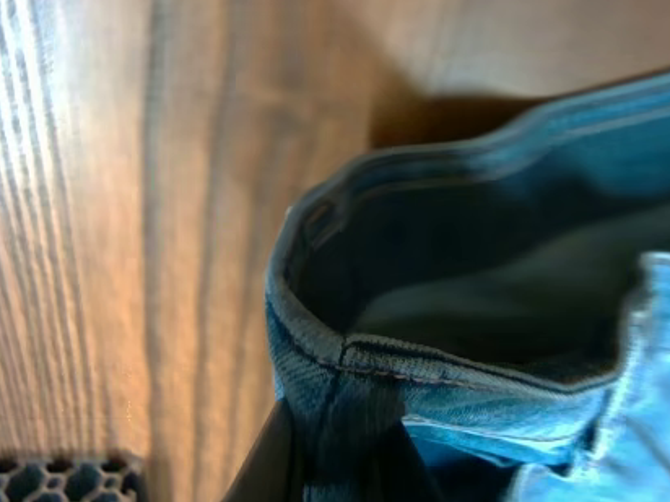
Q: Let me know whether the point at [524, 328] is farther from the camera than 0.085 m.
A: Yes.
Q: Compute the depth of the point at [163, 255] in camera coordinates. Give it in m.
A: The camera is 0.152 m from the point at [163, 255].
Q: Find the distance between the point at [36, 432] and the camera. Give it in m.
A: The camera is 0.192 m from the point at [36, 432].
